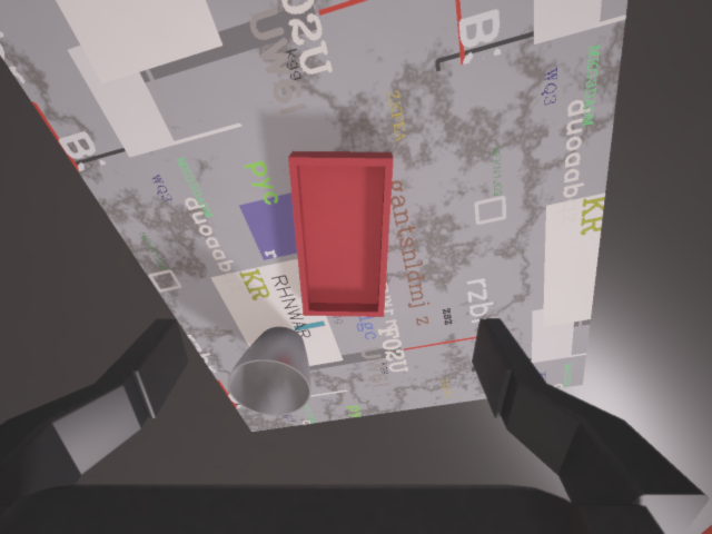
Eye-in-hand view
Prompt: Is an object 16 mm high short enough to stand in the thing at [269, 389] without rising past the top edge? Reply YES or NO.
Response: YES

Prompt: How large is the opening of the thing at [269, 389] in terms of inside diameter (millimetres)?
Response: About 45 mm

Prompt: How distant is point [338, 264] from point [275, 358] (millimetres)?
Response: About 62 mm

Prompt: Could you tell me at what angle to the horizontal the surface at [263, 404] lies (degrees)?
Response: About 81°

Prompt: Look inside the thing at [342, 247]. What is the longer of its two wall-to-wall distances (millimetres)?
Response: About 84 mm

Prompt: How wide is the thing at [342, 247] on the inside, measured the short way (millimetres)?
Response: About 40 mm

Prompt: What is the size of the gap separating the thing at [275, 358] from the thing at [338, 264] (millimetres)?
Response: About 19 mm

